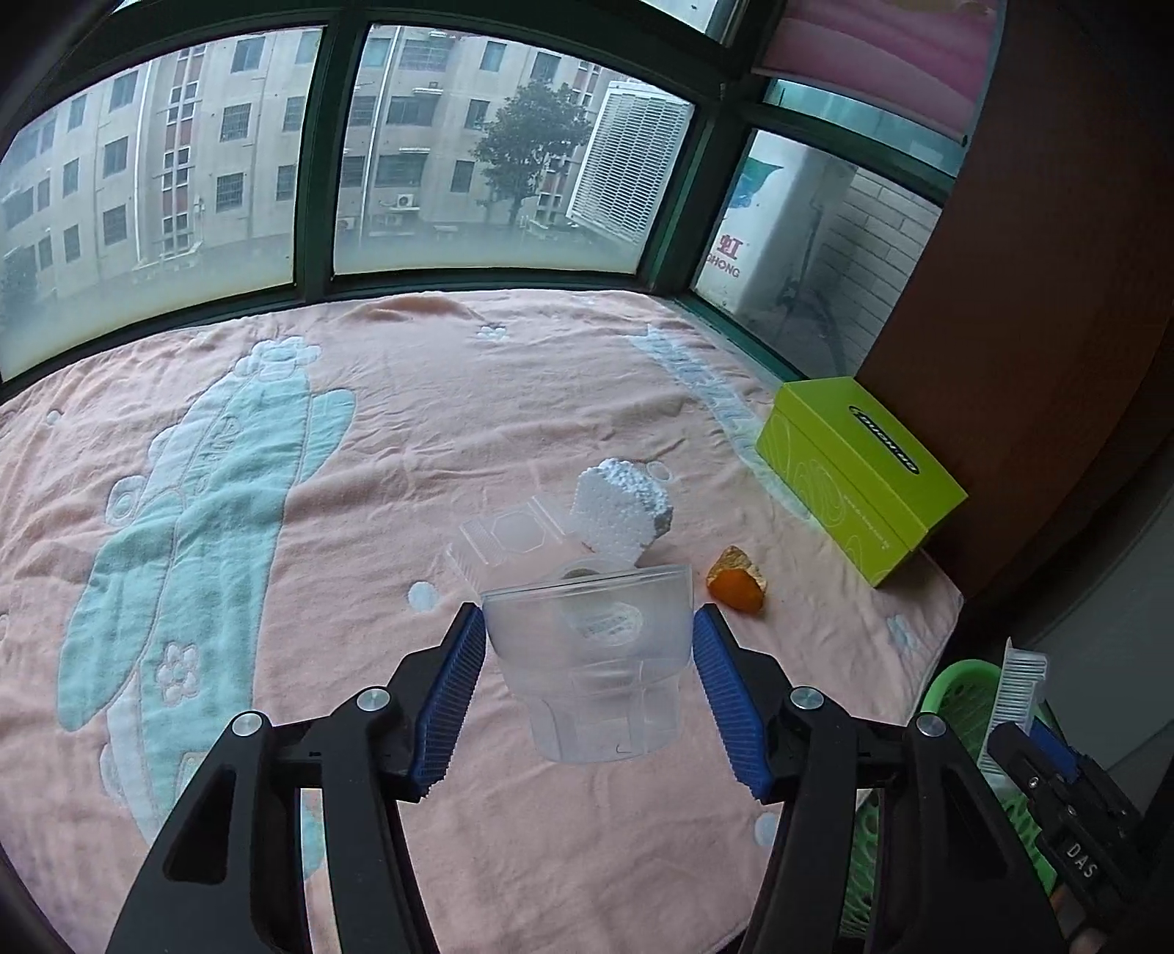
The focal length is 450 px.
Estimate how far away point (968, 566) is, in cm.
39.0
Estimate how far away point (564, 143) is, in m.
0.54
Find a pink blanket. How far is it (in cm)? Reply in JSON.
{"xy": [226, 508], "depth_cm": 24.9}
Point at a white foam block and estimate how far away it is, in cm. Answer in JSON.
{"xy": [621, 508], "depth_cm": 28.5}
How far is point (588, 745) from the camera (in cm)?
13.2
